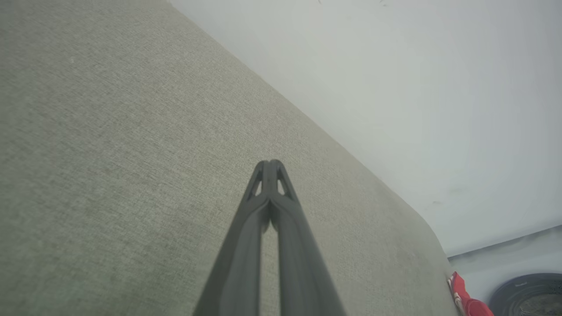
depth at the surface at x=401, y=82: 57.8 centimeters
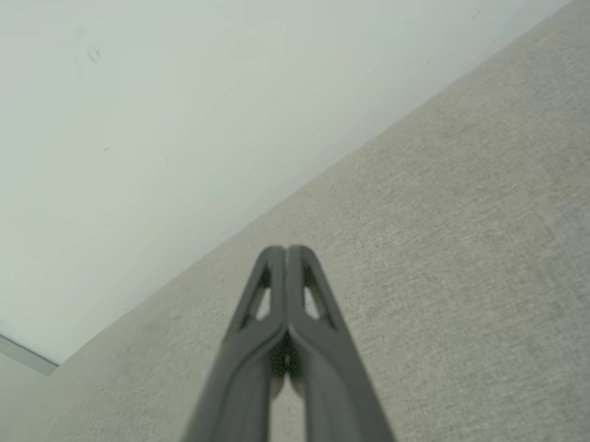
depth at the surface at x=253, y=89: 61.2 centimeters
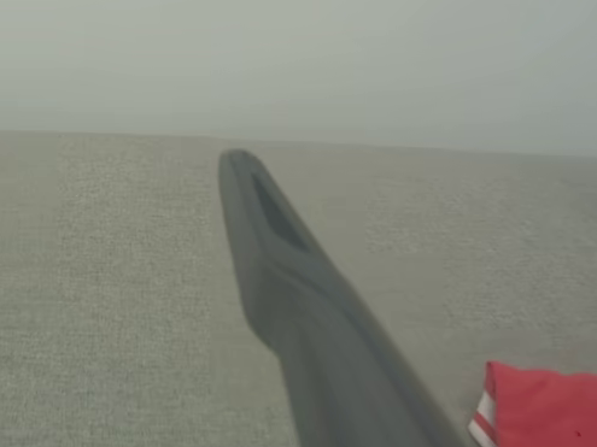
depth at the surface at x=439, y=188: 46.3 centimeters
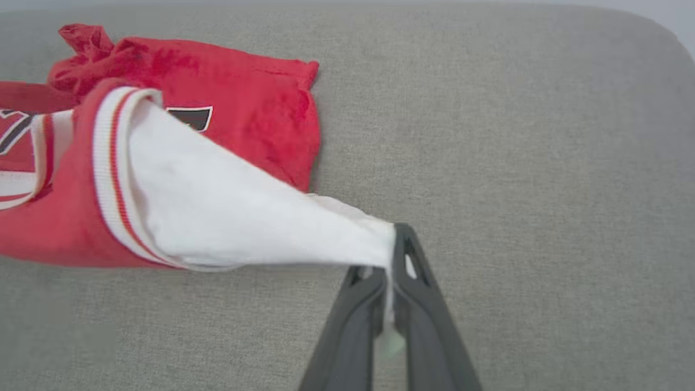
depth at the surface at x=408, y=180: 27.3 centimeters
